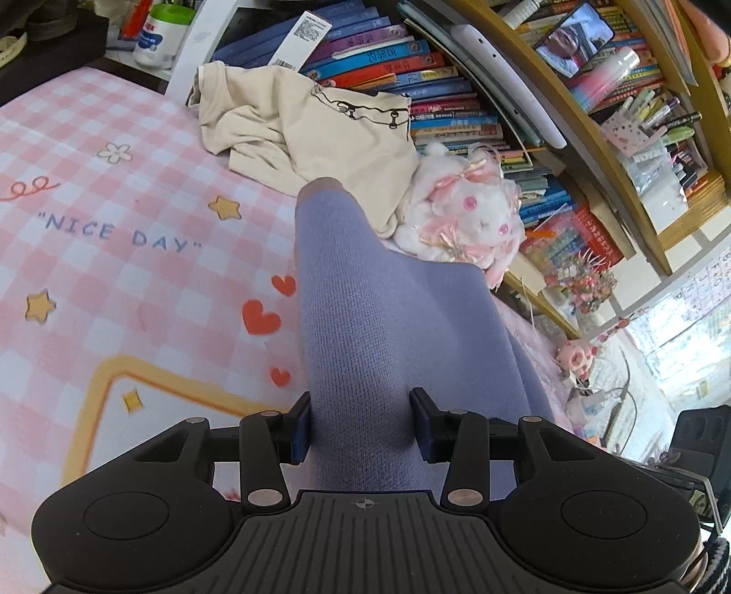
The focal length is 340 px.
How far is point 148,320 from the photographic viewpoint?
202 mm

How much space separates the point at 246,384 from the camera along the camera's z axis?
0.227 metres

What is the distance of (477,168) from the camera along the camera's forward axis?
39.3 centimetres

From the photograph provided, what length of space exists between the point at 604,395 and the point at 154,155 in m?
0.769

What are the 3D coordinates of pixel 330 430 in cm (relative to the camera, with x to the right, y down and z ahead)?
(-1.4, 4.4, 12.5)

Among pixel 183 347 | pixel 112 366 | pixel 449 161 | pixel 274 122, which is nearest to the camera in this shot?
pixel 112 366

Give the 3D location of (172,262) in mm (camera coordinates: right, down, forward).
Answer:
(-153, -43, 237)

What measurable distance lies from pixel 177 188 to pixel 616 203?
69.8 cm

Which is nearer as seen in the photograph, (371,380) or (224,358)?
(371,380)

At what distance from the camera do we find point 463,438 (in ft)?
0.279

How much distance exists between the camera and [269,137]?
1.146 feet

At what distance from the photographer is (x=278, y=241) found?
323 mm

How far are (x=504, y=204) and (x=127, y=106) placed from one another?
19.67 inches

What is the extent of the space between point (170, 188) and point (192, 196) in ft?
0.081

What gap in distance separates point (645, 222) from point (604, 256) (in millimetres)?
151

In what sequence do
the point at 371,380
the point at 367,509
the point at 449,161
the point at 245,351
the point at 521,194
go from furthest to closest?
the point at 521,194 → the point at 449,161 → the point at 245,351 → the point at 371,380 → the point at 367,509

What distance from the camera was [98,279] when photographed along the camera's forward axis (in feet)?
0.619

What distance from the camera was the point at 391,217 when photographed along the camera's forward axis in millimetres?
431

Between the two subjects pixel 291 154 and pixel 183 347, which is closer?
pixel 183 347

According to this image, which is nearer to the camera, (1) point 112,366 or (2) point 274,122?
(1) point 112,366

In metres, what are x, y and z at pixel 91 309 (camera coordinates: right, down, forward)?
(-0.186, -0.005, 0.176)

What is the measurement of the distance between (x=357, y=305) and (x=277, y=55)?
37.7 centimetres

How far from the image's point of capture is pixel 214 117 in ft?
1.070
